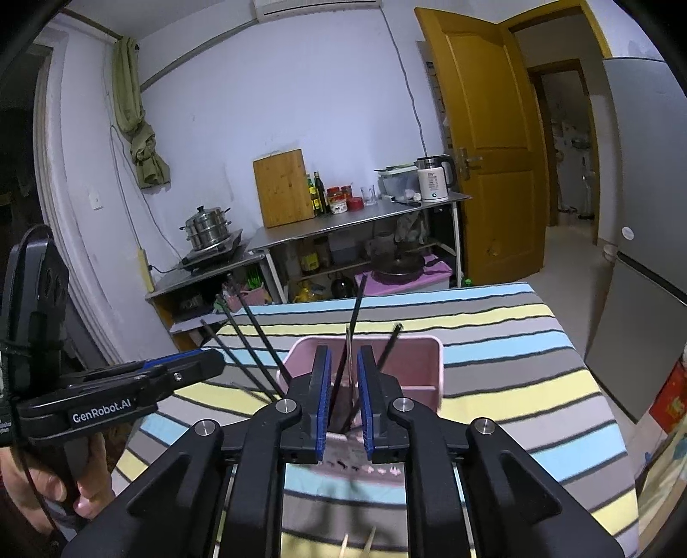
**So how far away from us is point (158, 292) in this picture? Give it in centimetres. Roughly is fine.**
117 cm

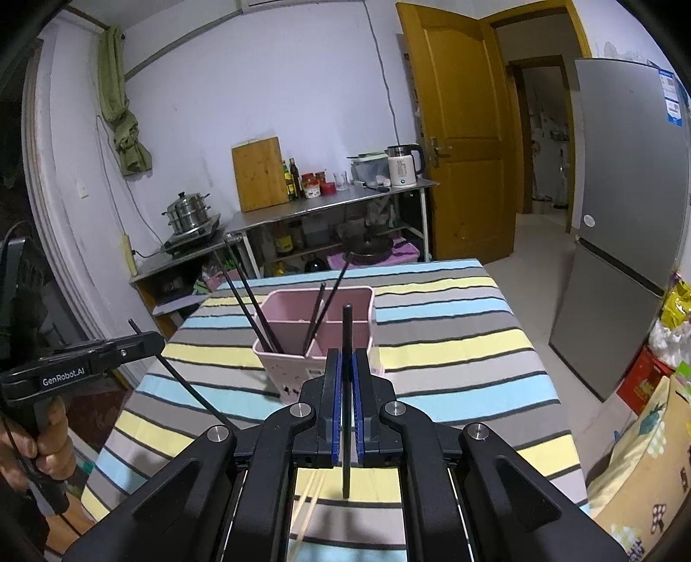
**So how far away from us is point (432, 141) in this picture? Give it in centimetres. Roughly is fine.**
135 cm

